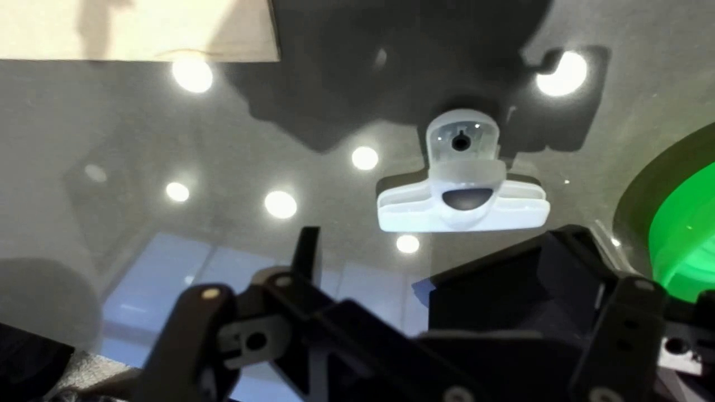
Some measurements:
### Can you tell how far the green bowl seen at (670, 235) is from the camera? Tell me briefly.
7.3 inches or so.

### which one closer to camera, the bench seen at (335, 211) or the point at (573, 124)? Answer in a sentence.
It looks like the point at (573, 124) is nearer.

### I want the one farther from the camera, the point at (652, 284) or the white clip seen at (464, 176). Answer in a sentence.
The white clip seen at (464, 176) is the farther one.

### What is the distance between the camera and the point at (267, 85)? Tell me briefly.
About 8.1 inches.

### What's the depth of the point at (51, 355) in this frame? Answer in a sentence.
The depth is 20.3 inches.

